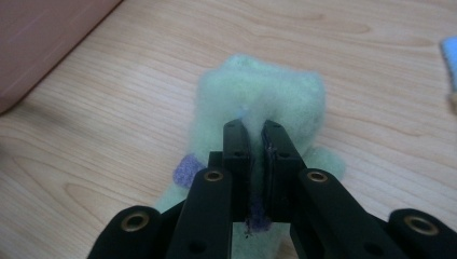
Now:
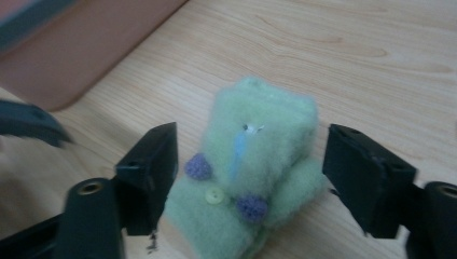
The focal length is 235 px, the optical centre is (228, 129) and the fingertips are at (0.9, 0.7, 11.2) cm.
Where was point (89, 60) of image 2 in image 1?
[30, 51]
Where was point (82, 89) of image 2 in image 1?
[24, 88]
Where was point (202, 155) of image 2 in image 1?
[192, 157]
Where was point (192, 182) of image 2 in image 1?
[183, 194]
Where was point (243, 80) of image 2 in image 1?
[229, 59]
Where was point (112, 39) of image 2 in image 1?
[57, 23]
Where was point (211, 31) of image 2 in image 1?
[180, 12]
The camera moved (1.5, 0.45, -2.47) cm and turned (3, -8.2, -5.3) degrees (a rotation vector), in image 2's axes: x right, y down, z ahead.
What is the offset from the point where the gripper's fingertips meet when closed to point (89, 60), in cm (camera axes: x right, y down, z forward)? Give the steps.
Match in image 1: (30, 51)
Lens distortion: small
With the camera's turn undone = (30, 51) rotated by (-3, 8.2, 5.3) degrees = (90, 57)
Parallax in y = 57 − 60 = -3 px, too small to triangulate
Depth by eye ≈ 22.9 cm
Right of the camera = (x − centre x) × depth / focal length = (89 − 228) × 22.9 / 235 = -13.5 cm
Down from the camera = (y − centre y) × depth / focal length = (60 − 129) × 22.9 / 235 = -6.7 cm
From the fingertips = (right, down, depth) − fingertips = (-13.5, -6.7, 22.9) − (0.9, 0.7, 11.2) = (-14.4, -7.4, 11.7) cm
Between the fingers? no
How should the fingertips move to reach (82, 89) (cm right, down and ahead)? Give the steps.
Match in image 1: (24, 88)
Lens distortion: small
With the camera's turn undone = (24, 88) rotated by (-3, 8.2, 5.3) degrees = (82, 89)
Parallax in x = 82 − 82 = 0 px, too small to triangulate
Depth by eye ≈ 23.7 cm
Right of the camera = (x − centre x) × depth / focal length = (82 − 228) × 23.7 / 235 = -14.7 cm
Down from the camera = (y − centre y) × depth / focal length = (89 − 129) × 23.7 / 235 = -4.0 cm
From the fingertips = (right, down, depth) − fingertips = (-14.7, -4.0, 23.7) − (0.9, 0.7, 11.2) = (-15.6, -4.7, 12.5) cm
Between the fingers? no
